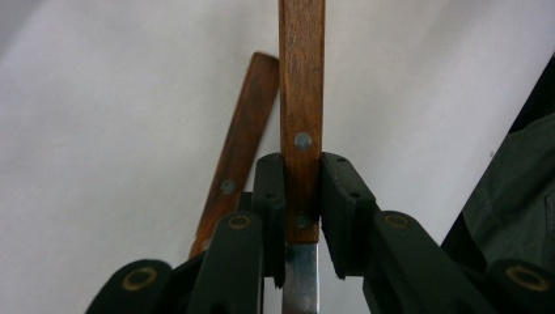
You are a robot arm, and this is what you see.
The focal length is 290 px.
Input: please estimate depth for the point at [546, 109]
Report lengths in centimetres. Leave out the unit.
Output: 24.3
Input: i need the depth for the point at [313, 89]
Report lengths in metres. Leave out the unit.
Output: 0.083
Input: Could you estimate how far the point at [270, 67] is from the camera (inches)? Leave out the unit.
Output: 5.0
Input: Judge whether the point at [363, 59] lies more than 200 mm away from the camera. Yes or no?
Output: no
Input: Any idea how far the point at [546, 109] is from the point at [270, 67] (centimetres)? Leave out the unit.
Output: 26.2
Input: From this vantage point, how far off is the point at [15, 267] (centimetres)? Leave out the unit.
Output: 11.4
